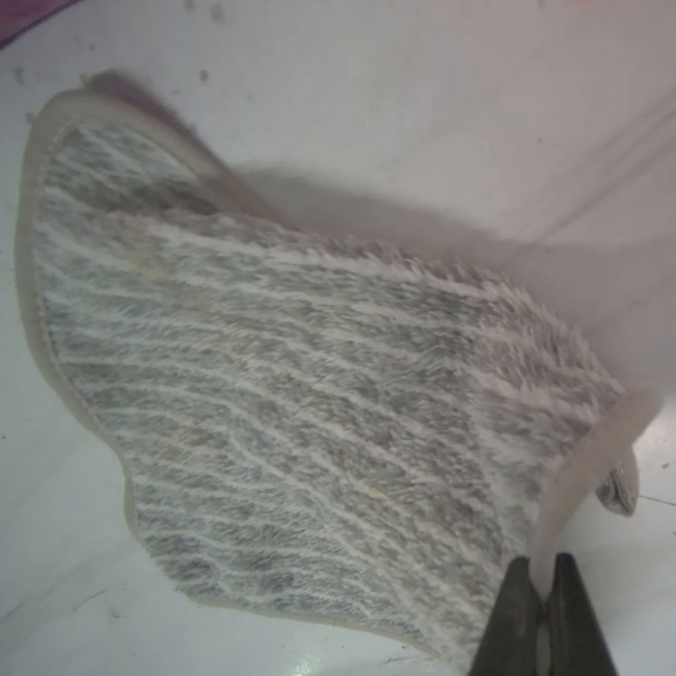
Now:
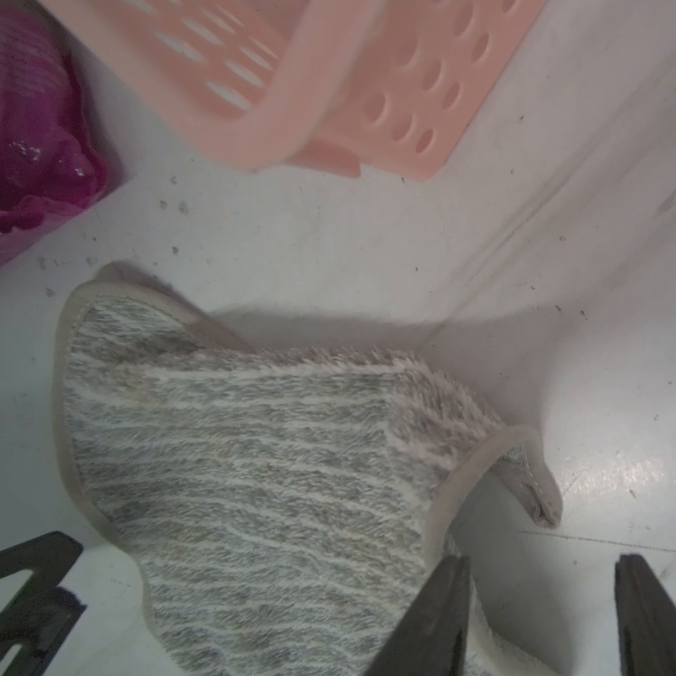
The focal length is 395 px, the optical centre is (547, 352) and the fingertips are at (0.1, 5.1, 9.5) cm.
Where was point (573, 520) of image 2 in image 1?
out of view
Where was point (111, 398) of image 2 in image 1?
[99, 254]
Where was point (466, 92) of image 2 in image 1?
out of view
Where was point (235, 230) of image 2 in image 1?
[289, 55]
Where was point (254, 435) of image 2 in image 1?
[281, 335]
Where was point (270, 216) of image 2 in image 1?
[343, 39]
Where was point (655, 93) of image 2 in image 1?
out of view
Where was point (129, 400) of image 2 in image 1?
[124, 261]
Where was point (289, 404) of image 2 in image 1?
[336, 307]
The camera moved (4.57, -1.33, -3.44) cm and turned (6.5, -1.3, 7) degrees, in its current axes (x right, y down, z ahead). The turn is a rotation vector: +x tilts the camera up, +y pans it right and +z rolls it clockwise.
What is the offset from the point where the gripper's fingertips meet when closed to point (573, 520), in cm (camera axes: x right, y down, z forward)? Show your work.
Same point in image 1: out of view, so can't triangulate
Depth ~ 16.5 cm
Right of the camera ~ 1.1 cm
Down from the camera ~ 6.6 cm
From the fingertips = (right, down, depth) - fingertips = (1.1, 6.6, 16.5) - (0.1, 5.1, 9.5) = (1.0, 1.5, 7.0) cm
Between the fingers? no
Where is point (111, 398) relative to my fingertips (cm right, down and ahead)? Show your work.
Same point in image 1: (99, 254)
Lens distortion: small, but non-square pixels can throw off triangulation
Depth ~ 18.2 cm
Right of the camera ~ -20.2 cm
Down from the camera ~ 2.0 cm
From the fingertips = (right, down, depth) - fingertips = (-20.2, 2.0, 18.2) - (0.1, 5.1, 9.5) = (-20.3, -3.1, 8.7) cm
Between the fingers? no
